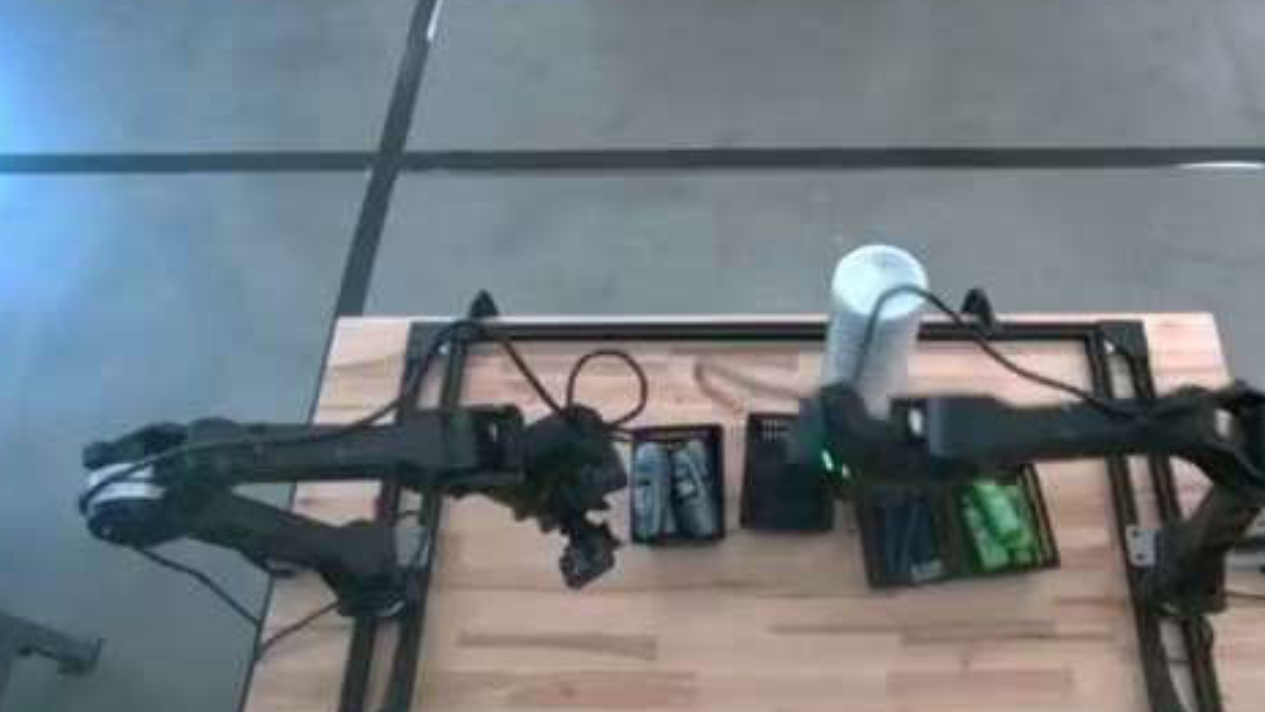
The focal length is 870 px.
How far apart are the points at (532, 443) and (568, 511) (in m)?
0.12
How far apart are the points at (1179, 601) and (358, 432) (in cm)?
83.1
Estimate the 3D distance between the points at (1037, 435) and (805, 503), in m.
0.24
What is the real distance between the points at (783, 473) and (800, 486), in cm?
2.3
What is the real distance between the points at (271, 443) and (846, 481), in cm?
50.0
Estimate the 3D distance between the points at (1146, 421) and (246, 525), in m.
0.78
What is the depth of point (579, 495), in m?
0.88
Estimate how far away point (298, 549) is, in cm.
83.2
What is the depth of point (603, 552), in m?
0.87
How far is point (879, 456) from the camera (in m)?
0.76
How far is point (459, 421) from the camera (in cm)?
76.9
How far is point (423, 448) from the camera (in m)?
0.75
